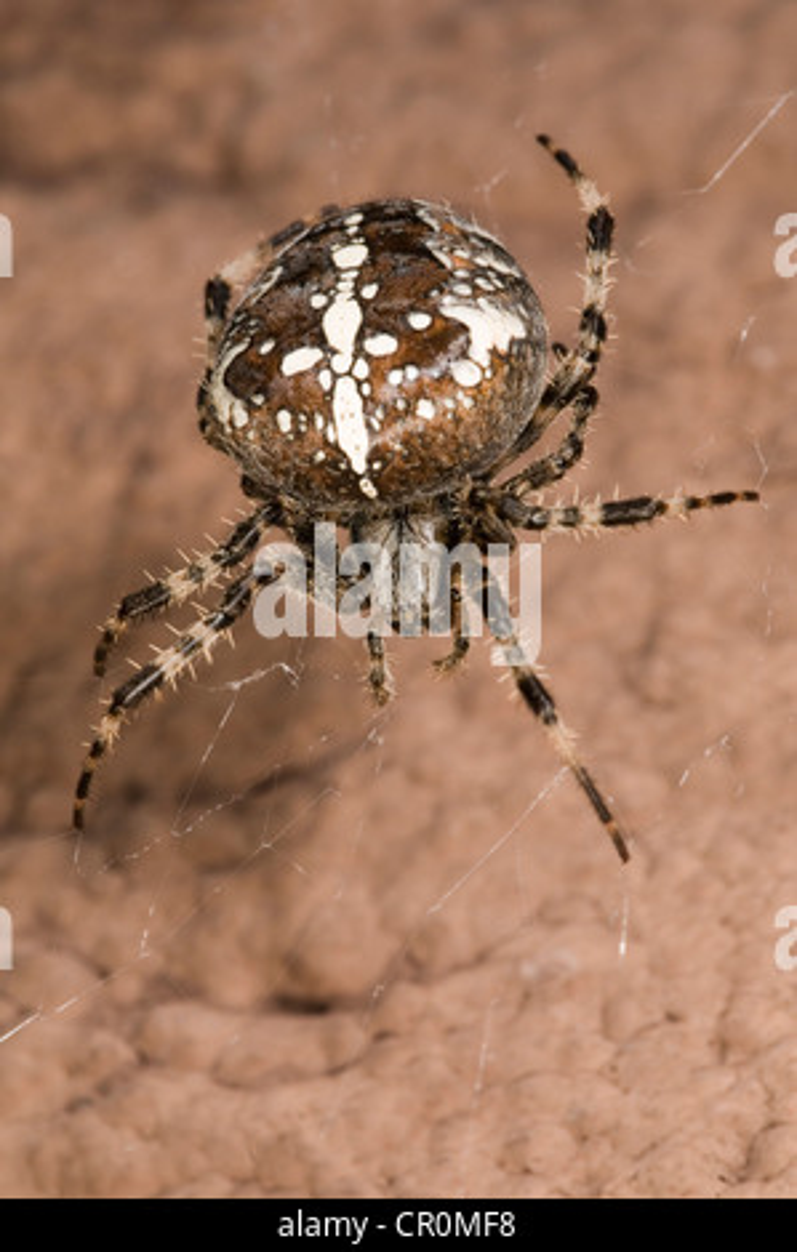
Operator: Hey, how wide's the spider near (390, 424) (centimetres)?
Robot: approximately 2.3 cm
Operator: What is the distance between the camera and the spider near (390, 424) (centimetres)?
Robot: approximately 7.3 cm
